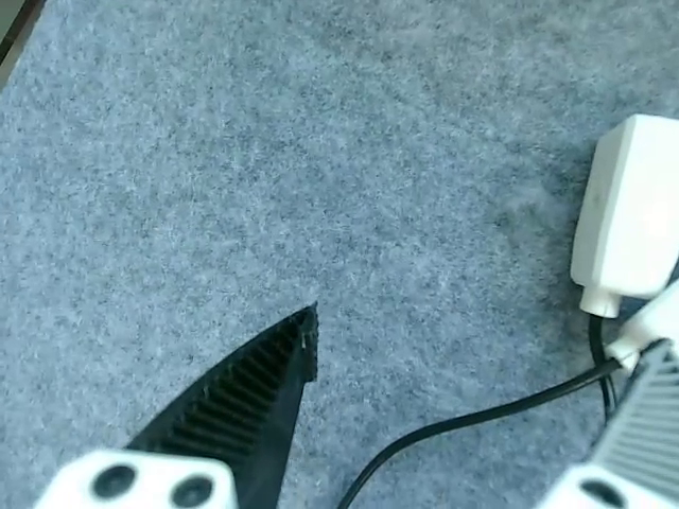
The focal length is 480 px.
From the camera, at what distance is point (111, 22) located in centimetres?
21.4

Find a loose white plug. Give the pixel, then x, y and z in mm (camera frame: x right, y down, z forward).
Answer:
(626, 217), at (80, -10, 133)

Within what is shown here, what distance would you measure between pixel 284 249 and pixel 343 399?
61 mm

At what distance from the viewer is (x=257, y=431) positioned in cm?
9.1

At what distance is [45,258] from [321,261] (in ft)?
0.43

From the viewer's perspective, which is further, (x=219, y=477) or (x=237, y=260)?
(x=237, y=260)

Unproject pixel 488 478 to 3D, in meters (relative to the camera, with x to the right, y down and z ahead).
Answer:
(0.052, 0.076, 0.165)

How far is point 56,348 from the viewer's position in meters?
0.21

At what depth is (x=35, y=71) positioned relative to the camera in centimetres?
22.5

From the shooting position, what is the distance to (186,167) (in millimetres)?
202

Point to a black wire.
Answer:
(477,419)

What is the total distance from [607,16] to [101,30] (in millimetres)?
205

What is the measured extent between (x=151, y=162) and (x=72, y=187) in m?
0.04

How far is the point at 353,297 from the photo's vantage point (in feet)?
0.59

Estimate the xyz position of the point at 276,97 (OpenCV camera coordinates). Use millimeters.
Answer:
(-25, -63, 192)

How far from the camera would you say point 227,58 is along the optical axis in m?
0.20

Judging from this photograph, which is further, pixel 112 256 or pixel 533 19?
pixel 112 256

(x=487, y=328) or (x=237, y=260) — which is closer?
(x=487, y=328)

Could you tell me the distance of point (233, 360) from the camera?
0.345 feet
